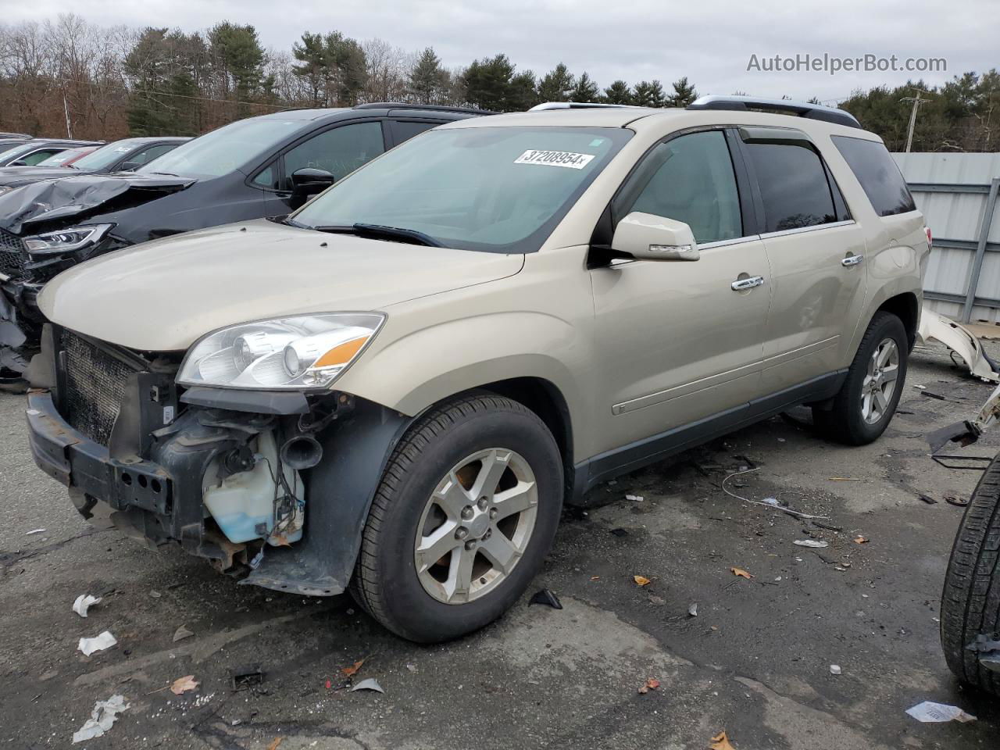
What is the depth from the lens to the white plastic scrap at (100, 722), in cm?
232.6
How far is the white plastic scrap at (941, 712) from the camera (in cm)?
250.0
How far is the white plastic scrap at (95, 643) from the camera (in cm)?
268.8
